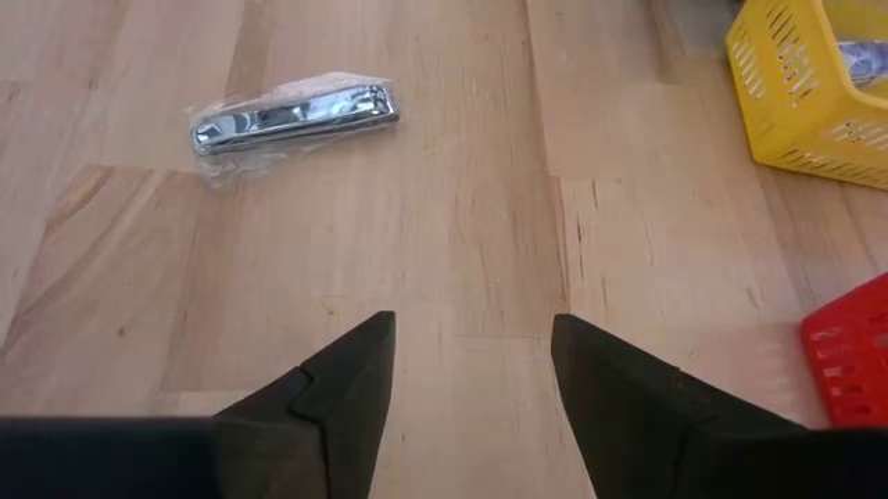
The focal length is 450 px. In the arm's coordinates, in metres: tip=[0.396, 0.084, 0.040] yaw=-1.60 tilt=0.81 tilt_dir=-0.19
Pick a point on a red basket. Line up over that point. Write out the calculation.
Red basket: pixel (847, 327)
Going straight down, the gripper lands at: (445, 369)
Offset right in the image ≈ 0.150 m
Offset up in the image ≈ 0.016 m
Image right, in the arm's axes = (cos(yaw), sin(yaw)) = (cos(-1.60), sin(-1.60)) = (-0.029, -1.000)
Image up, in the arm's axes = (-sin(yaw), cos(yaw)) = (1.000, -0.029)
Move = offset right · image right + offset up · image up = 0.150 · (-0.029, -1.000) + 0.016 · (1.000, -0.029) = (0.012, -0.150) m
New position = tip + move = (0.396, 0.084) + (0.012, -0.150) = (0.408, -0.066) m
Distance to move = √(0.012² + (-0.150)²) = 0.150 m
Lined up before the move (within 0.02 m)? 0.150 ≥ 0.02, so no
